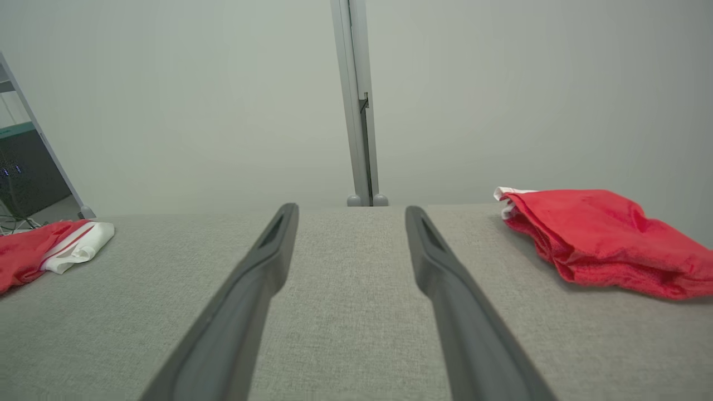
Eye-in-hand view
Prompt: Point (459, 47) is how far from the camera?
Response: 0.536 m.

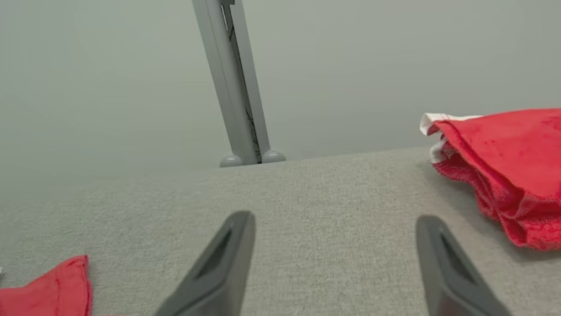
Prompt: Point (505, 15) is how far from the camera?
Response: 0.549 m.

